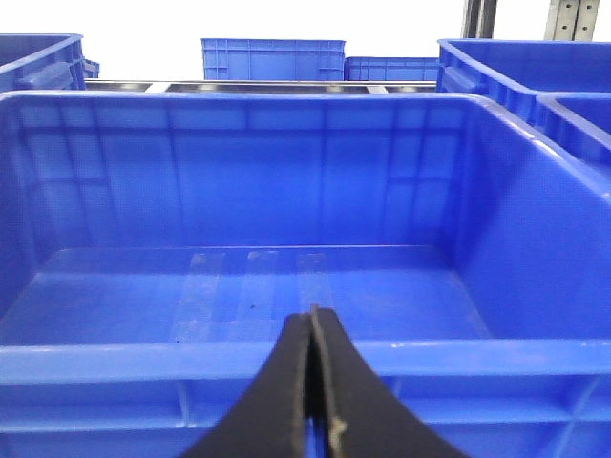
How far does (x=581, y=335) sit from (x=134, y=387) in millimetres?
235

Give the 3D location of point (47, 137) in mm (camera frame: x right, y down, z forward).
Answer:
(-226, -70, 407)

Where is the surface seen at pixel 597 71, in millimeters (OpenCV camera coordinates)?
(425, -219, 696)

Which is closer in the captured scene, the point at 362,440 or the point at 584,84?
the point at 362,440

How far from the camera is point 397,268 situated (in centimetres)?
43.9

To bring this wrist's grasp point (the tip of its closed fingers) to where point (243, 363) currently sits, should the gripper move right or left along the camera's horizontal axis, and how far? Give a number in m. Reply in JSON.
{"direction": "left", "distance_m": 0.022}

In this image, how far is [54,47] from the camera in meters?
0.559

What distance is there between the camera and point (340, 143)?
41.5cm

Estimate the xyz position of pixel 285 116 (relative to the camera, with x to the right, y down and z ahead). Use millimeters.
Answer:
(-20, -88, 402)

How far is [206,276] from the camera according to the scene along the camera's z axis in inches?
16.82

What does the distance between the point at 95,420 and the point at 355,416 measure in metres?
0.131

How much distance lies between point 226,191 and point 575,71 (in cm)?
57.1

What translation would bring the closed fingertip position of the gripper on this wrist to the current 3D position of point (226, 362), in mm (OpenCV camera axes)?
(-28, 15, 36)

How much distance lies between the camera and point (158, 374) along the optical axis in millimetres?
149

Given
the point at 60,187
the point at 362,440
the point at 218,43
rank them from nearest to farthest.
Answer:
the point at 362,440
the point at 60,187
the point at 218,43

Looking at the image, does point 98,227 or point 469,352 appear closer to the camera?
point 469,352

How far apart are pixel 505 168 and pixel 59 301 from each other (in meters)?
0.374

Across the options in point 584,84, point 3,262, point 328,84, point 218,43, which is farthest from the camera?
point 218,43

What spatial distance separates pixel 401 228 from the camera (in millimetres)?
460

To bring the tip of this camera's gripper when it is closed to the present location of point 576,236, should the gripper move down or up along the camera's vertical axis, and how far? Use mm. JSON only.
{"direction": "up", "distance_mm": 22}

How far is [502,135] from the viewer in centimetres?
35.3

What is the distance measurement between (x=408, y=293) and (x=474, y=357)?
0.262 m

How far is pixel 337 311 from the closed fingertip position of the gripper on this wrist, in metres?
0.279

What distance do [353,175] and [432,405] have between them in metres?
0.281

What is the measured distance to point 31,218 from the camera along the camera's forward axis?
418 mm

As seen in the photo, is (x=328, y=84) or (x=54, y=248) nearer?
(x=54, y=248)

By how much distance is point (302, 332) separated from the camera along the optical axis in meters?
0.100
